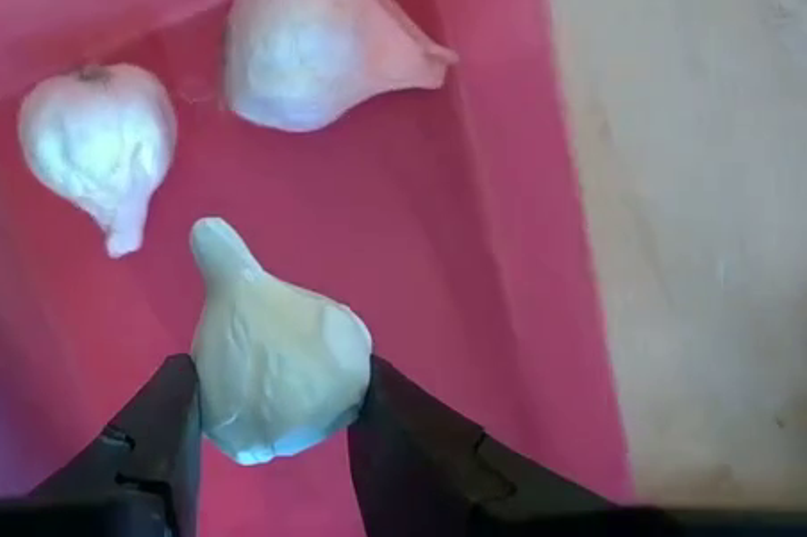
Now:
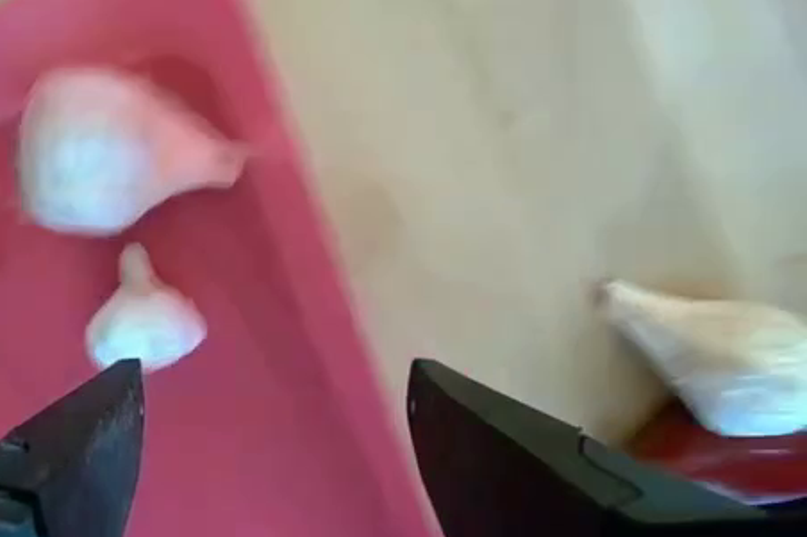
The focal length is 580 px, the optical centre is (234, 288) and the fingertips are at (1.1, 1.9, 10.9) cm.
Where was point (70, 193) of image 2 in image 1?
[276, 85]
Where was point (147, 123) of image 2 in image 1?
[362, 15]
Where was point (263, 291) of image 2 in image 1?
[450, 205]
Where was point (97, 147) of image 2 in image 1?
[311, 36]
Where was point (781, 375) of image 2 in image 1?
out of view
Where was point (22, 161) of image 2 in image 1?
[231, 49]
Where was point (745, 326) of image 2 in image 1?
out of view
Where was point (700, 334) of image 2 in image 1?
out of view
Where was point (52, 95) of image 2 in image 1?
out of view
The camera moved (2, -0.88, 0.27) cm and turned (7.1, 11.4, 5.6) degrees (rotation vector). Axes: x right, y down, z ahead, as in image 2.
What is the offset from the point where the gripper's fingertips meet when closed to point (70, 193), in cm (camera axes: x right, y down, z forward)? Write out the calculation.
In image 1: (276, 85)
Lens distortion: small
Corrected for the turn = (276, 85) rotated by (-7.1, -11.4, -5.6) degrees = (145, 164)
Parallax in x = 145 - 70 = 75 px
Pixels from centre = 145 - 234 = -89 px
Depth = (focal length · move right - pixels from centre · move ahead) / parallax = (580 · 2 - (-89) · 0.27) / 75 = (1160 - (-24.03)) / 75 = 1184.03 / 75 = 15.8 cm
Right of the camera = (x - centre x) · depth / focal length = (70 - 234) · 15.8 / 580 = -4.5 cm
Down from the camera = (y - centre y) · depth / focal length = (193 - 288) · 15.8 / 580 = -2.6 cm
From the fingertips = (right, down, depth) - fingertips = (-4.5, -2.6, 15.8) - (1.1, 1.9, 10.9) = (-5.6, -4.5, 4.9) cm
Between the fingers? no
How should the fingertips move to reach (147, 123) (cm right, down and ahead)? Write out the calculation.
In image 1: (362, 15)
Lens distortion: small
Corrected for the turn = (362, 15) rotated by (-7.1, -11.4, -5.6) degrees = (219, 98)
Parallax in x = 219 - 147 = 72 px
Pixels from centre = 219 - 234 = -15 px
Depth = (focal length · move right - pixels from centre · move ahead) / parallax = (580 · 2 - (-15) · 0.27) / 72 = (1160 - (-4.05)) / 72 = 1164.05 / 72 = 16.2 cm
Right of the camera = (x - centre x) · depth / focal length = (147 - 234) · 16.2 / 580 = -2.4 cm
Down from the camera = (y - centre y) · depth / focal length = (123 - 288) · 16.2 / 580 = -4.6 cm
From the fingertips = (right, down, depth) - fingertips = (-2.4, -4.6, 16.2) - (1.1, 1.9, 10.9) = (-3.5, -6.5, 5.3) cm
Between the fingers? no
